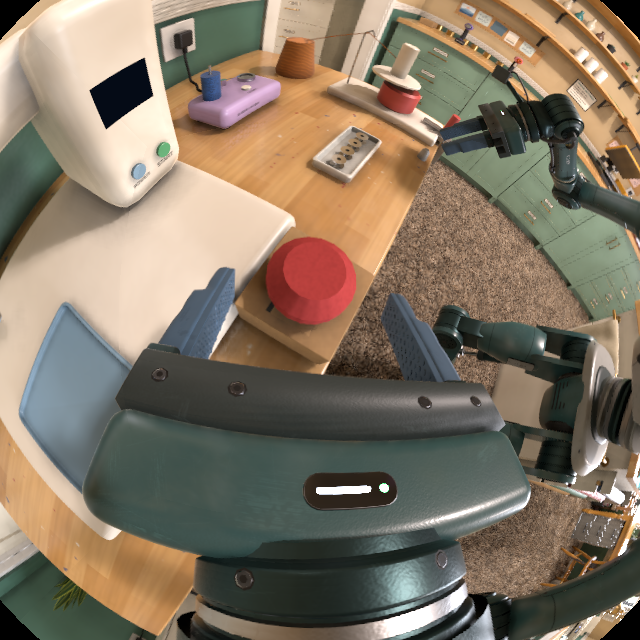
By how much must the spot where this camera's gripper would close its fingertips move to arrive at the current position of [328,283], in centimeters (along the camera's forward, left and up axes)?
(2.7, -1.1, 1.0)

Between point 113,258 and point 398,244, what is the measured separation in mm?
1259

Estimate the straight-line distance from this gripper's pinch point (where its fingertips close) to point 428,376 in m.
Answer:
0.083

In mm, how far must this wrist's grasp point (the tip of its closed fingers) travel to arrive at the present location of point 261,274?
75

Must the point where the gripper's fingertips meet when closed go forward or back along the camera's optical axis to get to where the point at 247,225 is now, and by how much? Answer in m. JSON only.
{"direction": "forward", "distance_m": 0.070}

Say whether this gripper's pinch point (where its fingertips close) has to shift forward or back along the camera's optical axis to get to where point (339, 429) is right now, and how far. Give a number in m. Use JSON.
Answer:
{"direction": "back", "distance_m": 0.098}

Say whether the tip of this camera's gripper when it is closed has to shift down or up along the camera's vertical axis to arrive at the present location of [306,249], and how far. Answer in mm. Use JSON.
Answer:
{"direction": "up", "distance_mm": 36}

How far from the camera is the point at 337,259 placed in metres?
0.185

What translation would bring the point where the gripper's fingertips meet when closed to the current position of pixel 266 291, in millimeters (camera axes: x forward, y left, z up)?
(53, 39, 8)

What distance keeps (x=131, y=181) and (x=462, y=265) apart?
1.521m

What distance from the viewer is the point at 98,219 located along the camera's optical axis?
19.1 cm

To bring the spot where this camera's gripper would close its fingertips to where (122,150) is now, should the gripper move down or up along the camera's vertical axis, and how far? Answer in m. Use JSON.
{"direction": "up", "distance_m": 0.126}

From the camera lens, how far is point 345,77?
414mm

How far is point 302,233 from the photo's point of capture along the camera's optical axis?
0.224m

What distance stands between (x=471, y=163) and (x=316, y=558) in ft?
6.753

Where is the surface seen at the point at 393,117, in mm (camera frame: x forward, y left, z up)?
(365, -139, 384)

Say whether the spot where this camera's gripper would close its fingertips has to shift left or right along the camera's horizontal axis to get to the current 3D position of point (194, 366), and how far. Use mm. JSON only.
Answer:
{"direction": "left", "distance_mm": 28}

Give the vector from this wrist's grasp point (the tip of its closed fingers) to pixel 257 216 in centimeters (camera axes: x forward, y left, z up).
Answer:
(7.5, 5.5, 8.4)

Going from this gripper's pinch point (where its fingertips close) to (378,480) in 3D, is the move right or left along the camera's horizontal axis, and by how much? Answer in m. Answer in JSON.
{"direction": "right", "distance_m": 0.016}

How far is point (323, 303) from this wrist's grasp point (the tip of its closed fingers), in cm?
2.7
